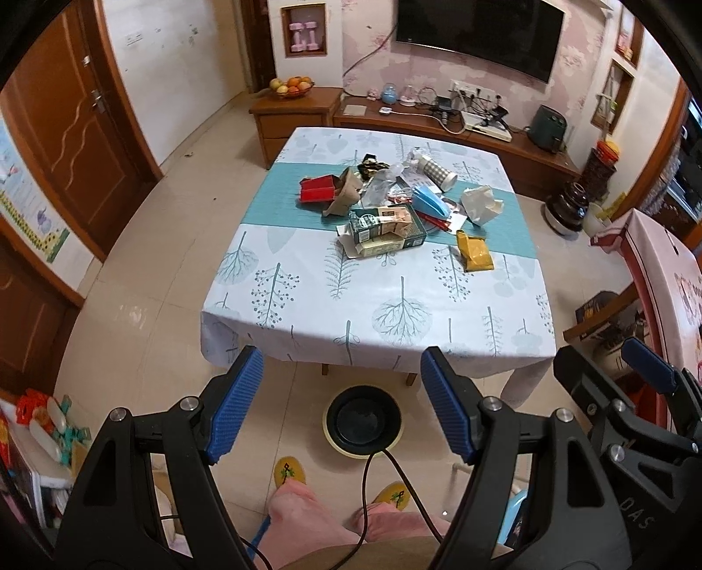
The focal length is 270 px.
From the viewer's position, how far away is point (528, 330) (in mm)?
418

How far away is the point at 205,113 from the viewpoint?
2272mm

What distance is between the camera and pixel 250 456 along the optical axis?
0.85 metres

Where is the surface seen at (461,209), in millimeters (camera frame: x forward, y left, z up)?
(562, -265, 151)

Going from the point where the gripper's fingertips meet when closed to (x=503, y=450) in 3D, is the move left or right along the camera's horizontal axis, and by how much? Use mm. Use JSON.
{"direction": "right", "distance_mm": 44}

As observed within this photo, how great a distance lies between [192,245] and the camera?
4.661ft

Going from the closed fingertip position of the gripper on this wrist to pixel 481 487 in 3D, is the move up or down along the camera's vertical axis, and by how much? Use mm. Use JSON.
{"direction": "down", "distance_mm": 17}

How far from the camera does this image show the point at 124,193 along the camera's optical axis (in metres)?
1.61

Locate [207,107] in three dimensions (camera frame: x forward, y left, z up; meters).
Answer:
(2.266, 1.524, 1.861)

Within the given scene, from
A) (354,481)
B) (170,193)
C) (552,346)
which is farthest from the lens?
(170,193)

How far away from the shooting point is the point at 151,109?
152.3 cm

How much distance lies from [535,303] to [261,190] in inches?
26.23

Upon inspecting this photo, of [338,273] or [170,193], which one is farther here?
[170,193]

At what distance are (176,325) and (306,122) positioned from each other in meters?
1.35

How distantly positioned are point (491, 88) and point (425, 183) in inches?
64.62

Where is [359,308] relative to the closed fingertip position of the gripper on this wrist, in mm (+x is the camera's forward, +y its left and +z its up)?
(317, -25, -19)

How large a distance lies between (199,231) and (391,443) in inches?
59.68

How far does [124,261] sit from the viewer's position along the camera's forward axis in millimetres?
1382

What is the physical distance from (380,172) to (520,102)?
1819mm

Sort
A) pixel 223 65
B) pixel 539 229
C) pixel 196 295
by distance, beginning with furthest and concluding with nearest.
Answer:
pixel 223 65 > pixel 539 229 > pixel 196 295

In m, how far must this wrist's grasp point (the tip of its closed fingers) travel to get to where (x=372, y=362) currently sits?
0.38

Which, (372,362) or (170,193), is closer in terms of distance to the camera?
(372,362)

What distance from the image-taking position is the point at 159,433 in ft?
0.20

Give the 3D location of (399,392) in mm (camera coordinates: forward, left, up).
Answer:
(989, -216, -463)

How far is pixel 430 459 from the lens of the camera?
83.2cm

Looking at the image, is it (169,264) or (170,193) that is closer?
(169,264)

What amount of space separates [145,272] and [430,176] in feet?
5.34
